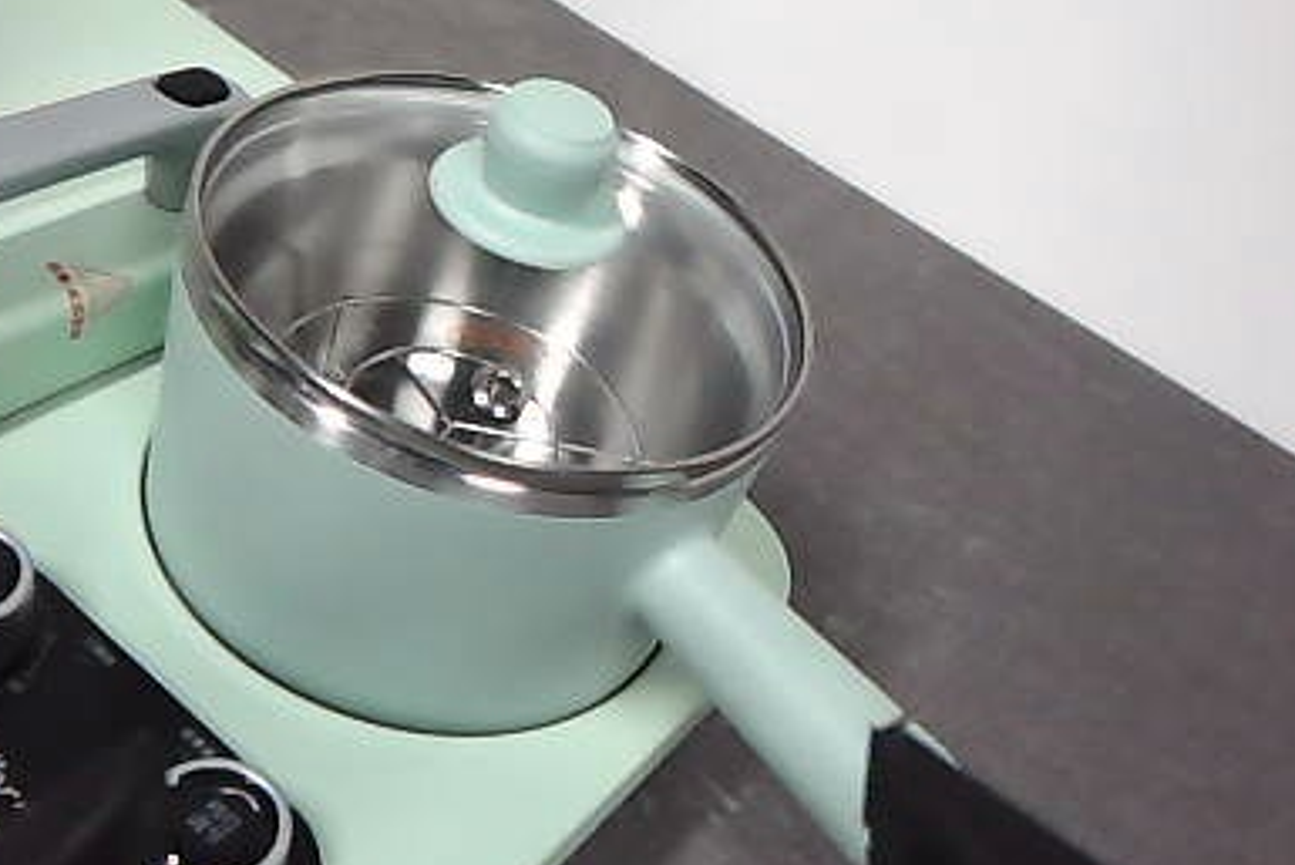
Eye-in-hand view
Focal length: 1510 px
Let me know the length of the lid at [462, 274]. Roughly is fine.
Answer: 16 cm
